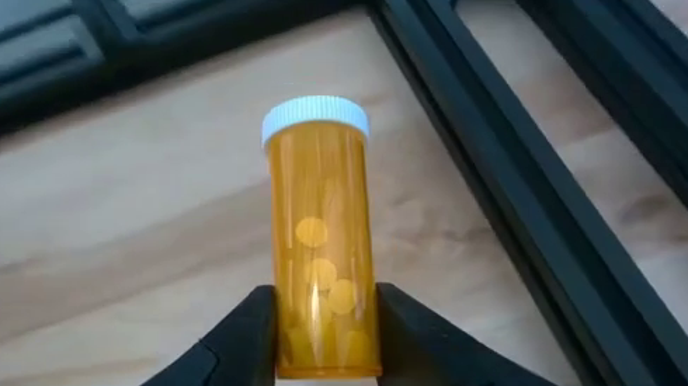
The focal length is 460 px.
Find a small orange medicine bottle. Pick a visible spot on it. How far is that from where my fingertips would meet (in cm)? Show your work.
Where the fingertips would meet: at (321, 303), depth ~ 10.9 cm
Small orange medicine bottle: at (316, 131), depth ~ 10.6 cm
Ahead = object depth - fingertip depth = 10.6 - 10.9 = -0.3 cm
Right of the fingertips ~ -0.1 cm
Down from the fingertips ~ -4.1 cm
Distance = sqrt(ahead**2 + right**2 + down**2) = sqrt((-0.3)**2 + (-0.1)**2 + (-4.1)**2) = 4.1 cm
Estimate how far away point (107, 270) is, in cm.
16.6
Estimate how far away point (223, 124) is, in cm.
18.3
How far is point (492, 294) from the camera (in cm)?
13.7
